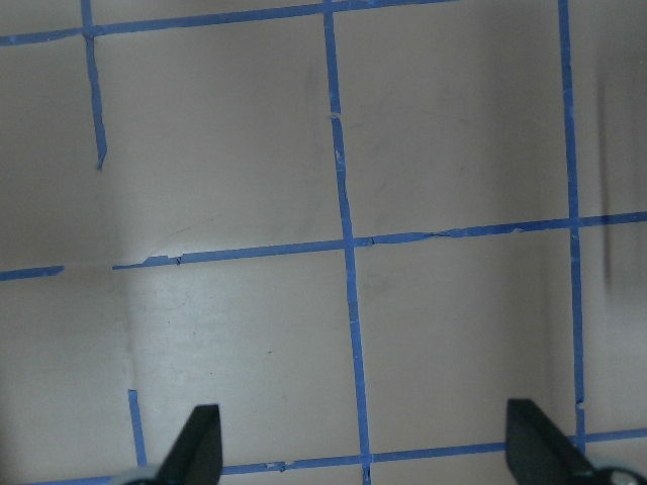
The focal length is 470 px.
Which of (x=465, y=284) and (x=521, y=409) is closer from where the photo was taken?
(x=521, y=409)

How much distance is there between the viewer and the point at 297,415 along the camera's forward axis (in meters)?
0.512

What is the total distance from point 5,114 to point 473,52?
48.3 cm

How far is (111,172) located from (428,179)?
32.8cm

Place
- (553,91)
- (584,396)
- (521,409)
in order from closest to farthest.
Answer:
(521,409), (553,91), (584,396)

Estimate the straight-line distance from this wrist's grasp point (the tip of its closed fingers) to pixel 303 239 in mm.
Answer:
340

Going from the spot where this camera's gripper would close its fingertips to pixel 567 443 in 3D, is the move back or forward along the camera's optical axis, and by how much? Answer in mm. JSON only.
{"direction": "back", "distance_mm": 43}

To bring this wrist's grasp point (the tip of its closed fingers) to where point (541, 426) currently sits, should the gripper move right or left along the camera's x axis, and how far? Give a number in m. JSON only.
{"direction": "right", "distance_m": 0.046}

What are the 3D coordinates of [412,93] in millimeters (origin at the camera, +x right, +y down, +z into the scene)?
(89, -152, 479)

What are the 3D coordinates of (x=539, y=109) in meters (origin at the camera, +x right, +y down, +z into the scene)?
(0.218, -0.136, 0.480)

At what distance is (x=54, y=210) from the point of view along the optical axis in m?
0.491

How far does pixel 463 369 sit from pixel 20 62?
1.840 feet

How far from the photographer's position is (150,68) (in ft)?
1.563

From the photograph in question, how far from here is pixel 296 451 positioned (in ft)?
1.692

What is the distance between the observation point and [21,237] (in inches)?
19.42

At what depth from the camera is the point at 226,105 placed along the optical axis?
0.480 meters

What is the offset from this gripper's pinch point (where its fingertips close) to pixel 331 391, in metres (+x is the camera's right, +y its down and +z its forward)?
(-0.006, 0.104, 0.349)

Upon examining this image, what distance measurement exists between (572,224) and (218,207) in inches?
14.57

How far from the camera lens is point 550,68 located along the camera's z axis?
0.476 metres

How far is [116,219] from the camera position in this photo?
0.492 m

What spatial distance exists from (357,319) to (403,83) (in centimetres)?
25.0

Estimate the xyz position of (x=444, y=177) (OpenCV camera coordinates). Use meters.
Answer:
(0.123, -0.068, 0.487)

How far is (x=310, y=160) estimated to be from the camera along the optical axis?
48.5 centimetres

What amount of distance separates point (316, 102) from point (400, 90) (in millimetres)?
86

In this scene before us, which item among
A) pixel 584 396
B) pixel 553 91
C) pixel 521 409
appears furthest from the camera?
pixel 584 396

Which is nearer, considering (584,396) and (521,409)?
(521,409)
